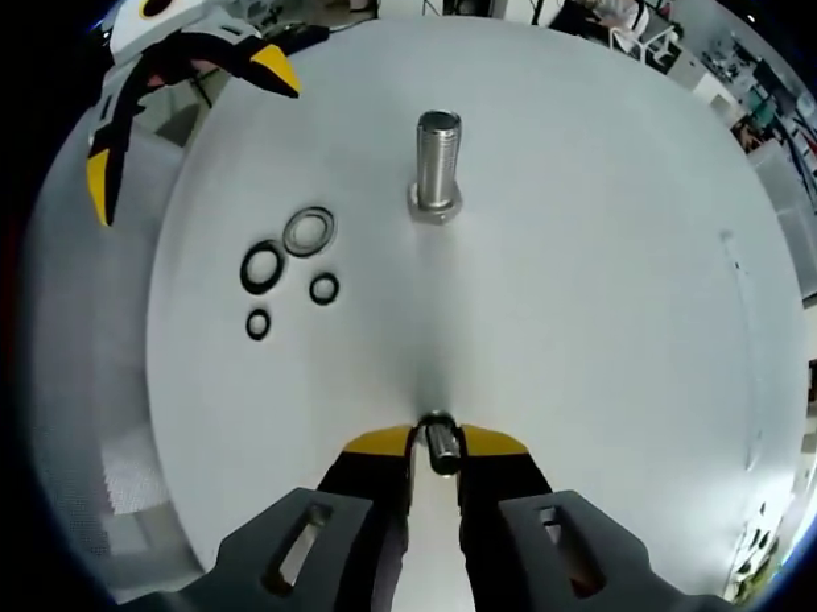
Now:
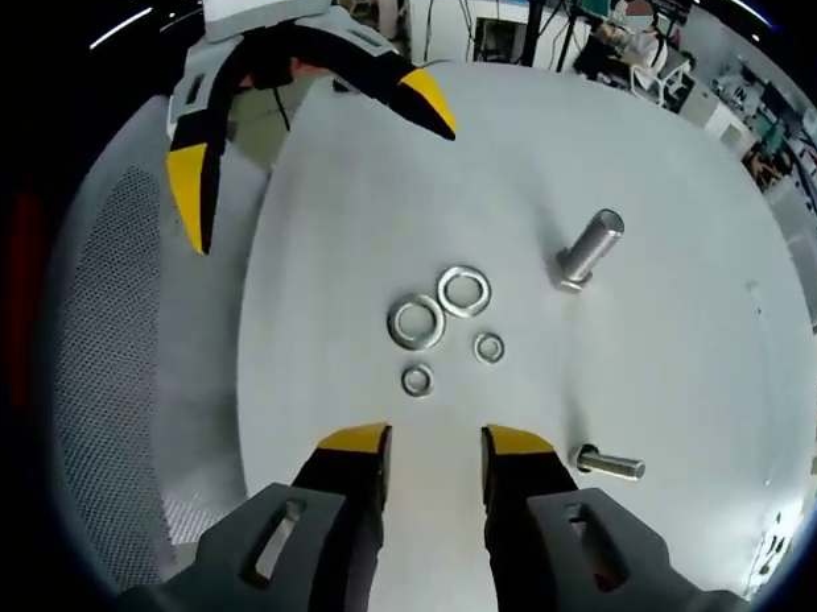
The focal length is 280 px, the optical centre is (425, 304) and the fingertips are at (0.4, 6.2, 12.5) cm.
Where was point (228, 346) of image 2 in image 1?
[145, 311]
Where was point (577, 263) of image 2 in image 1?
[431, 186]
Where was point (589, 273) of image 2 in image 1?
[454, 199]
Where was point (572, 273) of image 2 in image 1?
[429, 199]
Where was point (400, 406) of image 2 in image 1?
[245, 350]
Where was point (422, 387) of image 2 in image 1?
[263, 330]
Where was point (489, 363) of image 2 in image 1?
[323, 304]
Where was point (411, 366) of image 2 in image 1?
[255, 310]
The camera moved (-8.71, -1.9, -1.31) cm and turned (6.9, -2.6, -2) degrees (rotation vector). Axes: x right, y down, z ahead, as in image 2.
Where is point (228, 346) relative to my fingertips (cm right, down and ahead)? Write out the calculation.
In image 1: (145, 311)
Lens distortion: too large to triangulate
Estimated depth: about 17.2 cm
Right of the camera: about -14.8 cm
Down from the camera: about 3.1 cm
From the fingertips = (right, down, depth) - fingertips = (-14.8, 3.1, 17.2) - (0.4, 6.2, 12.5) = (-15.2, -3.1, 4.7) cm
If I closed now, would that point be between the fingertips? no
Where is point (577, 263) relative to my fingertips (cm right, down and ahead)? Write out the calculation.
In image 1: (431, 186)
Lens distortion: too large to triangulate
Estimated depth: about 15.5 cm
Right of the camera: about 9.5 cm
Down from the camera: about -2.6 cm
From the fingertips = (right, down, depth) - fingertips = (9.5, -2.6, 15.5) - (0.4, 6.2, 12.5) = (9.1, -8.8, 3.0) cm
If I closed now, would that point be between the fingertips? no
